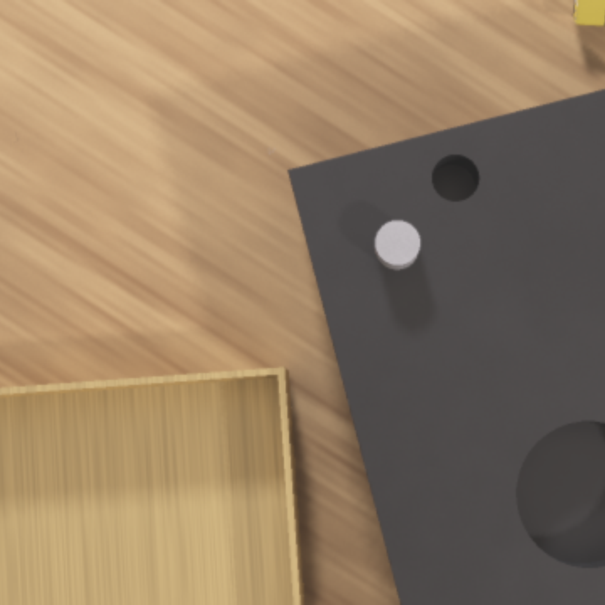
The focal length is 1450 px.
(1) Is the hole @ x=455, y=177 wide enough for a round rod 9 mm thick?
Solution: Yes.
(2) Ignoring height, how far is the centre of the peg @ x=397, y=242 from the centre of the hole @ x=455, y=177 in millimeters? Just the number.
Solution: 28
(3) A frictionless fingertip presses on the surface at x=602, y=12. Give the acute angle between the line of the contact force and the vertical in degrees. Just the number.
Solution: 30
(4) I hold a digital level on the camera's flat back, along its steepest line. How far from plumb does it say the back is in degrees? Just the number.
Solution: 84
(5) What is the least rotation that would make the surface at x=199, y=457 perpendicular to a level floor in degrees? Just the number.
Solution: 90
